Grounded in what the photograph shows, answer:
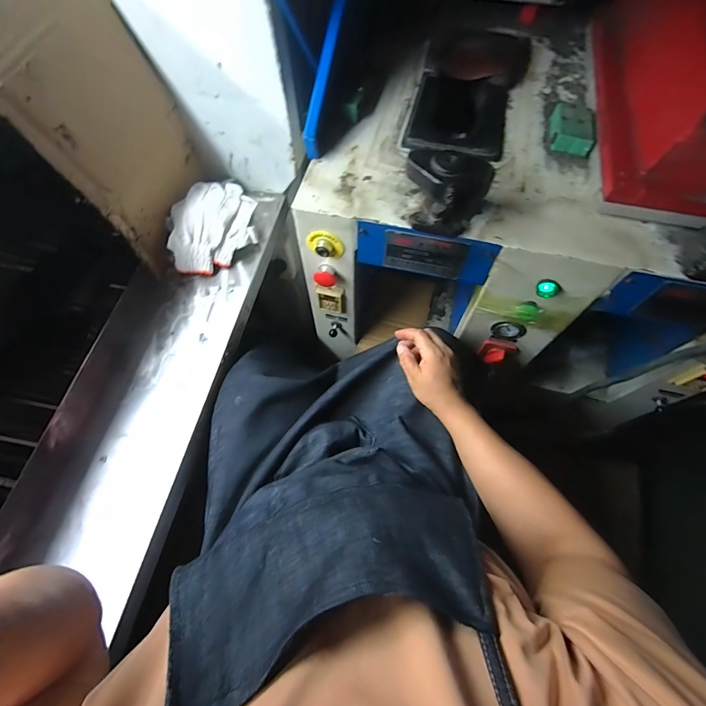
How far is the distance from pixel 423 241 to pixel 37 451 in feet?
2.147

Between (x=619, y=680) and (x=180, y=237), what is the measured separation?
746mm

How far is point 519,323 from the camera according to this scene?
602mm

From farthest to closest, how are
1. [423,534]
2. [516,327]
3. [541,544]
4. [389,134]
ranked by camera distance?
[516,327] → [389,134] → [541,544] → [423,534]

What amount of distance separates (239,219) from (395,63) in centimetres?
39.8

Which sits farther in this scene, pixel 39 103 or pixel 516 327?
pixel 516 327

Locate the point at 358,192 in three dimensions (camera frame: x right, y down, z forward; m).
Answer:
(0.008, -0.239, 0.535)

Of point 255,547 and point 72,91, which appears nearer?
point 255,547

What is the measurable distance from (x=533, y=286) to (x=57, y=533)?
2.505 ft

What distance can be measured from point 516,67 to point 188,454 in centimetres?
87.2

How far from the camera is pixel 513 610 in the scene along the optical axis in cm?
22.4

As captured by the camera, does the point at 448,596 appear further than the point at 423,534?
No

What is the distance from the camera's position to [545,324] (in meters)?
0.601

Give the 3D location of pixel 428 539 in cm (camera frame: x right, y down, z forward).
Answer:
(5.5, 13.6, 26.2)

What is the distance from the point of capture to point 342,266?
61.6 cm

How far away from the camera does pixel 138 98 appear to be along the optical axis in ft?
1.816

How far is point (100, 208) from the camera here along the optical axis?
52.9 cm

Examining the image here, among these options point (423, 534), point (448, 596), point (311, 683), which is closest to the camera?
point (311, 683)

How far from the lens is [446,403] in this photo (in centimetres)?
48.8

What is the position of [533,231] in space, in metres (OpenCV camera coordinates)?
(0.251, -0.169, 0.500)

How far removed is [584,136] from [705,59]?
14.6 cm

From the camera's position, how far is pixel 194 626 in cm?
23.5

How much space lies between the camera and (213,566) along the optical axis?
0.277m
